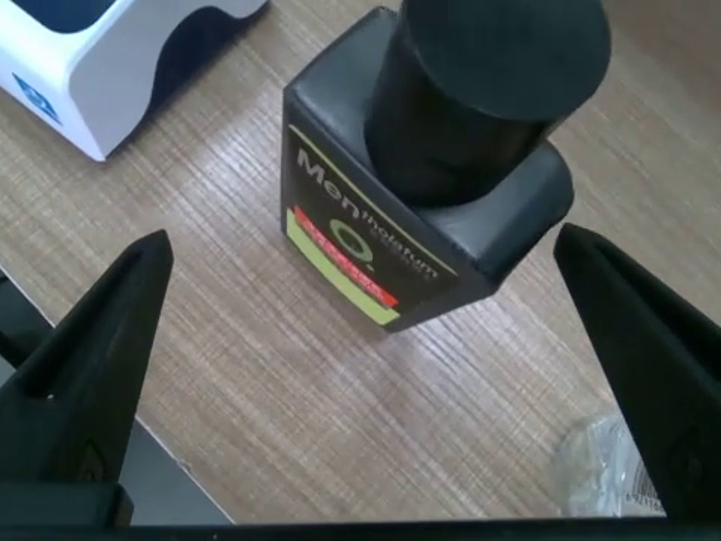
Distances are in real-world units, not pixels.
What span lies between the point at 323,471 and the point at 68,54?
18.2 cm

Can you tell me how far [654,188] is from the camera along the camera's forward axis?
0.745 ft

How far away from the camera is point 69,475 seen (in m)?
0.068

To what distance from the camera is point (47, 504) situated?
5.8 cm

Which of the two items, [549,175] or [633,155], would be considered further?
[633,155]

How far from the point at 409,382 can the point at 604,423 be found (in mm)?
79

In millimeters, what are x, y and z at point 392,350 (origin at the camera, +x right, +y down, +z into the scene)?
(13, 34, 210)

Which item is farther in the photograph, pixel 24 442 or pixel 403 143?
pixel 403 143

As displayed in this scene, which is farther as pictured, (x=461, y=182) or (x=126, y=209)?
(x=126, y=209)

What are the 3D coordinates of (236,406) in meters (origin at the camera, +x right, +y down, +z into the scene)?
(-0.051, 0.056, 0.198)

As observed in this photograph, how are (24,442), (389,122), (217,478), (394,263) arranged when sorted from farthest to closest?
(217,478)
(394,263)
(389,122)
(24,442)

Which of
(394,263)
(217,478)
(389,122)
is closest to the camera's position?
(389,122)

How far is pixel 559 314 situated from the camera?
0.726ft

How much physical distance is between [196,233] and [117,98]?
0.062 meters

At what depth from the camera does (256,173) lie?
0.216 metres

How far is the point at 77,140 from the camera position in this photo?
19.9 cm

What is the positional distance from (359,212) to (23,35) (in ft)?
0.461

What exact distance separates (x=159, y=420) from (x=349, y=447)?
0.254 feet

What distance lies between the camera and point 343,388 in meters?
0.204

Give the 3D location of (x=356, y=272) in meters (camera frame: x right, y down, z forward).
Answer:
(-0.002, 0.001, 0.166)

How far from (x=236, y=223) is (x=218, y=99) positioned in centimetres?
5.9

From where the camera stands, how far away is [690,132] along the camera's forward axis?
0.767ft

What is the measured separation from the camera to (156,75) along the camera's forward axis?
20.2cm
